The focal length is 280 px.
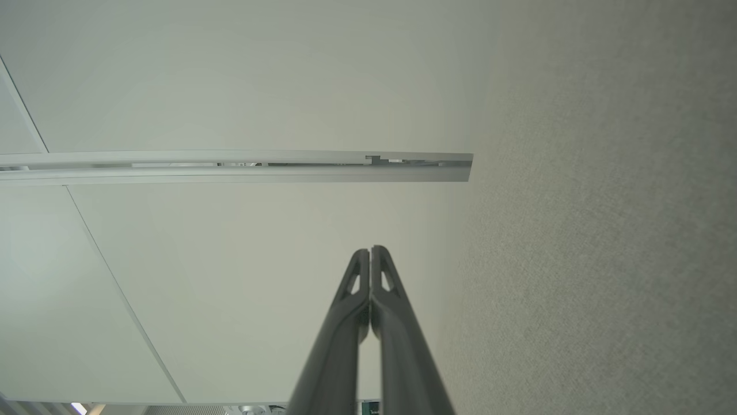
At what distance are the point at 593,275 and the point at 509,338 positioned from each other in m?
0.111

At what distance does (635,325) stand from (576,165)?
0.324ft

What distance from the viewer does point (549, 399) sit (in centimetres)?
19.6

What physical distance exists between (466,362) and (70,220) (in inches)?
38.00

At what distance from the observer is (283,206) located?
71.0cm

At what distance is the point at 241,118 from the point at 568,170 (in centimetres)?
62.6

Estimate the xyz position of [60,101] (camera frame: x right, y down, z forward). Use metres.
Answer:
(-0.669, -0.280, 0.581)

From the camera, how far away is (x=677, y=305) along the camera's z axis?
0.119m

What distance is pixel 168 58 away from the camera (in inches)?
21.83

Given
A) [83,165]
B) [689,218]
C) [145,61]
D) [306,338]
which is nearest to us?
[689,218]

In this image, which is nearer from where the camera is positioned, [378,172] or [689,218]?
[689,218]

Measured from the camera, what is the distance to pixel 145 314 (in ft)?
2.792

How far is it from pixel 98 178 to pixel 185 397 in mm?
835

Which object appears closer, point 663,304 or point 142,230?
point 663,304

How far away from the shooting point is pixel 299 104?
1.981ft

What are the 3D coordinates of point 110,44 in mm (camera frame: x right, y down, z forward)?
(-513, -370, 537)

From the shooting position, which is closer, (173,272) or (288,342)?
(173,272)

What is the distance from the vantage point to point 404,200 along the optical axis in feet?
2.336

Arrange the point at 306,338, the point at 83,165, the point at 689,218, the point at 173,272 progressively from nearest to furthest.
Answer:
the point at 689,218
the point at 83,165
the point at 173,272
the point at 306,338

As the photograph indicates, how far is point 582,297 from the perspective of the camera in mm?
171

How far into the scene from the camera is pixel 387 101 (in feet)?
1.984

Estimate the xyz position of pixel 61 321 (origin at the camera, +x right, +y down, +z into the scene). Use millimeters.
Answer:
(-949, 282, 835)

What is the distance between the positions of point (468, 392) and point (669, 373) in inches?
9.92
